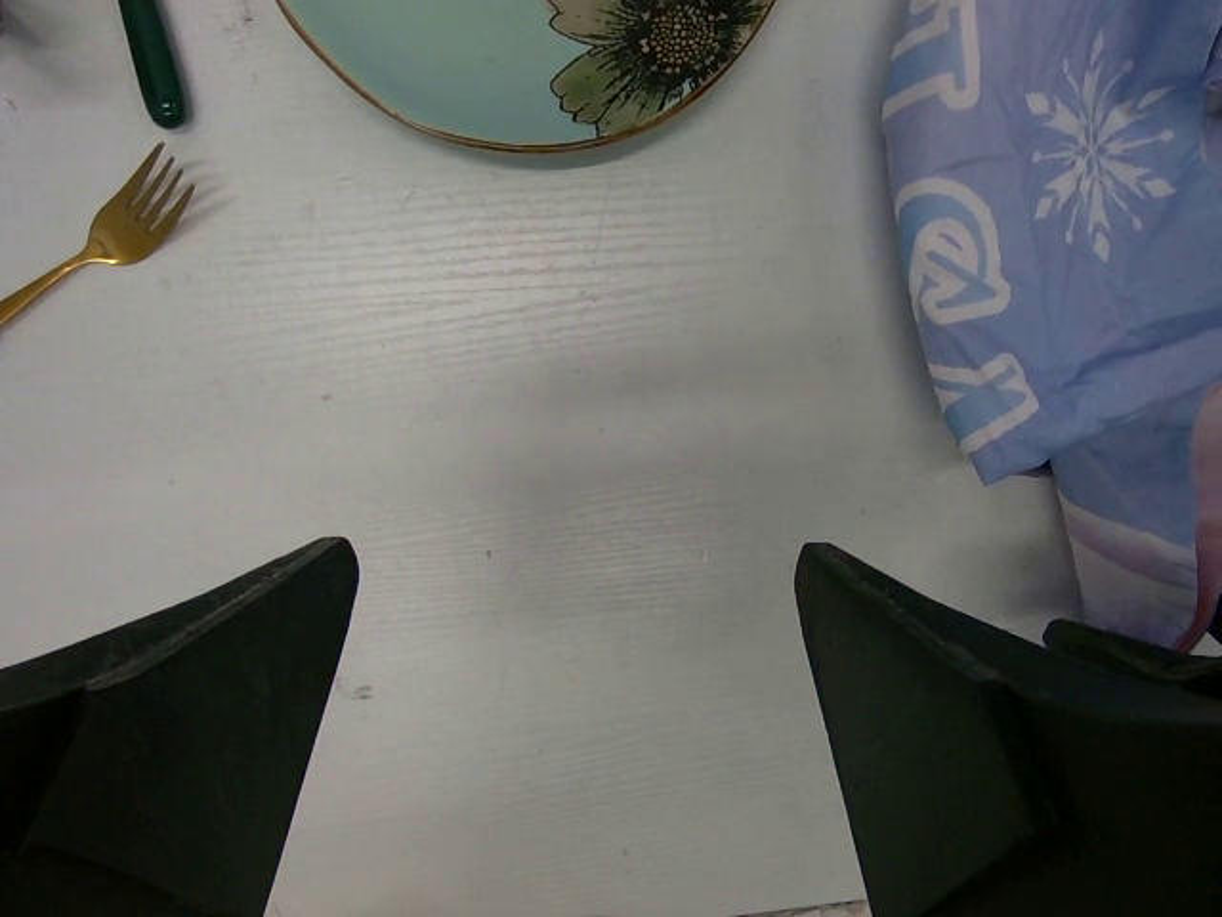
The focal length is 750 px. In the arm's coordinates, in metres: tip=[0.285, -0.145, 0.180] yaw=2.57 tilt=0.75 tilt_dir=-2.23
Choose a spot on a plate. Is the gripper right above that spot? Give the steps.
Plate: pixel (503, 75)
Going straight down, the gripper lands at: (560, 456)
Error right in the picture ≈ -0.020 m
Error up in the picture ≈ 0.146 m
Picture right, in the arm's axes = (cos(yaw), sin(yaw)) = (cos(2.57), sin(2.57)) = (-0.841, 0.541)
Picture up, in the arm's axes = (-sin(yaw), cos(yaw)) = (-0.541, -0.841)
Move = error right × picture right + error up × picture up = -0.020 × (-0.841, 0.541) + 0.146 × (-0.541, -0.841) = (-0.062, -0.134) m
Goal = tip + move = (0.285, -0.145) + (-0.062, -0.134) = (0.223, -0.279) m
Length of the move = √((-0.062)² + (-0.134)²) = 0.148 m
Lined up (within 0.02 m)? 0.148 ≥ 0.02, so no
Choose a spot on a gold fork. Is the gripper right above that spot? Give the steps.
Gold fork: pixel (128, 230)
Going straight down, the gripper lands at: (560, 456)
Error right in the picture ≈ -0.166 m
Error up in the picture ≈ 0.090 m
Picture right, in the arm's axes = (cos(yaw), sin(yaw)) = (cos(2.57), sin(2.57)) = (-0.841, 0.541)
Picture up, in the arm's axes = (-sin(yaw), cos(yaw)) = (-0.541, -0.841)
Move = error right × picture right + error up × picture up = -0.166 × (-0.841, 0.541) + 0.090 × (-0.541, -0.841) = (0.091, -0.165) m
Goal = tip + move = (0.285, -0.145) + (0.091, -0.165) = (0.376, -0.310) m
Length of the move = √(0.091² + (-0.165)²) = 0.188 m
Lined up (within 0.02 m)? 0.188 ≥ 0.02, so no
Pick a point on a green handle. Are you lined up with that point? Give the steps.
Green handle: pixel (155, 62)
Going straight down, the gripper lands at: (560, 456)
Error right in the picture ≈ -0.147 m
Error up in the picture ≈ 0.148 m
Picture right, in the arm's axes = (cos(yaw), sin(yaw)) = (cos(2.57), sin(2.57)) = (-0.841, 0.541)
Picture up, in the arm's axes = (-sin(yaw), cos(yaw)) = (-0.541, -0.841)
Move = error right × picture right + error up × picture up = -0.147 × (-0.841, 0.541) + 0.148 × (-0.541, -0.841) = (0.044, -0.204) m
Goal = tip + move = (0.285, -0.145) + (0.044, -0.204) = (0.329, -0.349) m
Length of the move = √(0.044² + (-0.204)²) = 0.209 m
Lined up (within 0.02 m)? 0.209 ≥ 0.02, so no
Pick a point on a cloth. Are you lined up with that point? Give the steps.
Cloth: pixel (1051, 123)
Going straight down, the gripper lands at: (560, 456)
Error right in the picture ≈ 0.194 m
Error up in the picture ≈ 0.132 m
Picture right, in the arm's axes = (cos(yaw), sin(yaw)) = (cos(2.57), sin(2.57)) = (-0.841, 0.541)
Picture up, in the arm's axes = (-sin(yaw), cos(yaw)) = (-0.541, -0.841)
Move = error right × picture right + error up × picture up = 0.194 × (-0.841, 0.541) + 0.132 × (-0.541, -0.841) = (-0.235, -0.006) m
Goal = tip + move = (0.285, -0.145) + (-0.235, -0.006) = (0.050, -0.151) m
Length of the move = √((-0.235)² + (-0.006)²) = 0.235 m
Lined up (within 0.02 m)? 0.235 ≥ 0.02, so no
